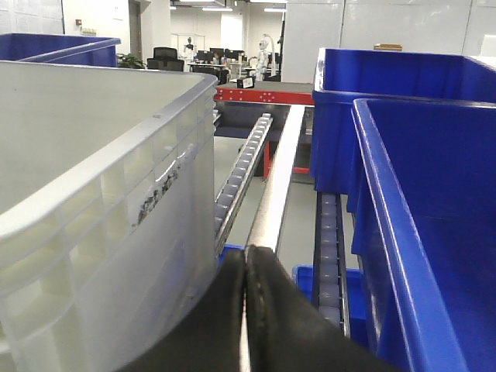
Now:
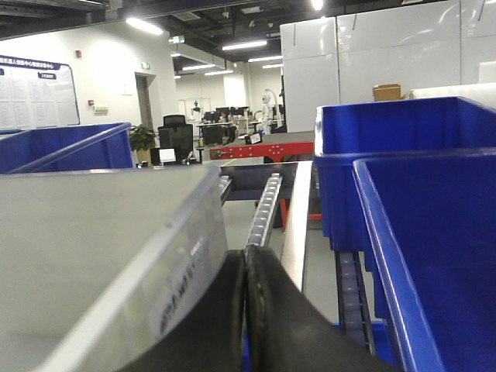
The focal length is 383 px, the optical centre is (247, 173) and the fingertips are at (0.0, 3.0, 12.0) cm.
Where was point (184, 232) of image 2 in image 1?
[172, 130]
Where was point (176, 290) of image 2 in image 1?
[159, 185]
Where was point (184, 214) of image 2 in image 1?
[174, 110]
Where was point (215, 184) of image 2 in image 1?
[209, 92]
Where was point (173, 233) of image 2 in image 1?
[162, 125]
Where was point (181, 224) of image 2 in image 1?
[171, 118]
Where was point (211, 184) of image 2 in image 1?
[205, 91]
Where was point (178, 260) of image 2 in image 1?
[164, 156]
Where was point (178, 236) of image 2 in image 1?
[167, 131]
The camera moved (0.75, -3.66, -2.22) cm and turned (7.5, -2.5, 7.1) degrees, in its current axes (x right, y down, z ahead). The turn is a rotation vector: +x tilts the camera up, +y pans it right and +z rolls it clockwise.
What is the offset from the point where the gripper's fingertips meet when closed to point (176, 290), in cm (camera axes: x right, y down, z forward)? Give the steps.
In image 1: (159, 185)
Lens distortion: small
Corrected for the turn = (159, 185) rotated by (-7.5, 2.5, -7.1) degrees = (181, 245)
Shift in y = 245 - 290 = -45 px
Pixels from centre = 245 - 173 = 72 px
Depth = (focal length · move down - pixels from centre · move ahead) / shift = (383 · (-3.66) - 72 · (-2.22)) / (-45) = (-1401.78 - (-159.84)) / (-45) = -1241.94 / (-45) = 27.6 cm
Right of the camera = (x - centre x) · depth / focal length = (176 - 247) · 27.6 / 383 = -5.1 cm
Down from the camera = (y - centre y) · depth / focal length = (290 - 173) · 27.6 / 383 = 8.4 cm
From the fingertips = (right, down, depth) - fingertips = (-5.1, 8.4, 27.6) - (0.0, 3.0, 12.0) = (-5.1, 5.4, 15.6) cm
Between the fingers? no
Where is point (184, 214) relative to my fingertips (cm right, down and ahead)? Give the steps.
In image 1: (174, 110)
Lens distortion: small
Corrected for the turn = (174, 110) rotated by (-7.5, 2.5, -7.1) degrees = (188, 169)
Shift in y = 169 - 214 = -45 px
Pixels from centre = 169 - 173 = -4 px
Depth = (focal length · move down - pixels from centre · move ahead) / shift = (383 · (-3.66) - (-4) · (-2.22)) / (-45) = (-1401.78 - 8.88) / (-45) = -1410.66 / (-45) = 31.3 cm
Right of the camera = (x - centre x) · depth / focal length = (184 - 247) · 31.3 / 383 = -5.1 cm
Down from the camera = (y - centre y) · depth / focal length = (214 - 173) · 31.3 / 383 = 3.4 cm
From the fingertips = (right, down, depth) - fingertips = (-5.1, 3.4, 31.3) - (0.0, 3.0, 12.0) = (-5.1, 0.4, 19.3) cm
Between the fingers? no
